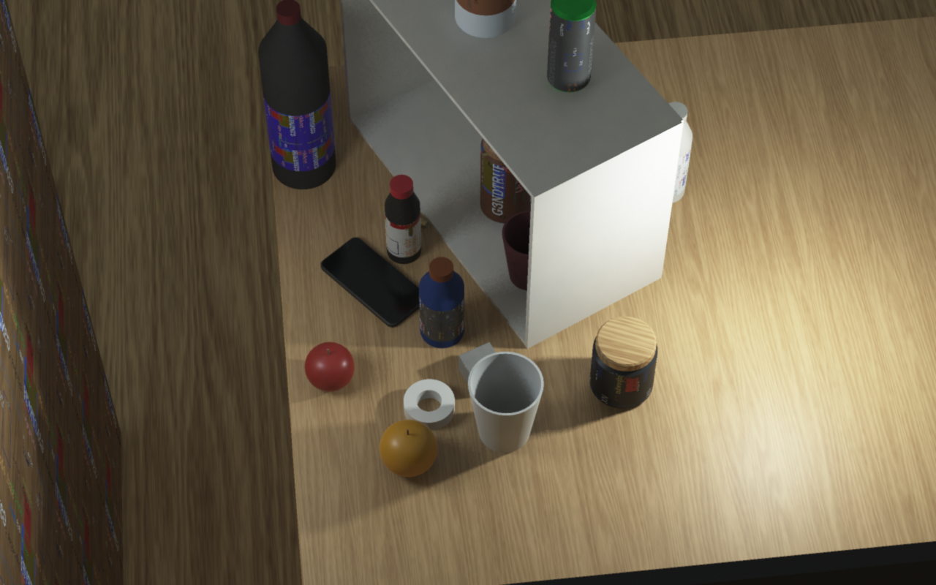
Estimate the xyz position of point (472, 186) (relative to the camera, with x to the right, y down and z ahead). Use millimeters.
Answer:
(5, -145, 2749)

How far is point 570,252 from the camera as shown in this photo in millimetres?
2484

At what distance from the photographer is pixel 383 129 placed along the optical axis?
2.81m

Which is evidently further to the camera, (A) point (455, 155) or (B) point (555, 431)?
(A) point (455, 155)

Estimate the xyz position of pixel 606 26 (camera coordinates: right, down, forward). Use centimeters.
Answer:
(28.8, -55.3, 420.3)

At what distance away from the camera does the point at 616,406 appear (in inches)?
100.12

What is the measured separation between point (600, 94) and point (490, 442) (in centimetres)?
44.9

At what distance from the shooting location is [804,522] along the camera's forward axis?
2458mm

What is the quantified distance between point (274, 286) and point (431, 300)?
1333mm

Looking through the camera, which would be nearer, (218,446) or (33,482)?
(33,482)

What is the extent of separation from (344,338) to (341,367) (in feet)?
0.30

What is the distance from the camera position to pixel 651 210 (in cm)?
252.2

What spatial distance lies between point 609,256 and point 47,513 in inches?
32.24

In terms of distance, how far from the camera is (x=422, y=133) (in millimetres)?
2802

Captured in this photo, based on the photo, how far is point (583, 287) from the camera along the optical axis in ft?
8.43

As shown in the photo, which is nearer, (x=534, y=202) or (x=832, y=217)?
(x=534, y=202)

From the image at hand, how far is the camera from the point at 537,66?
96.90 inches
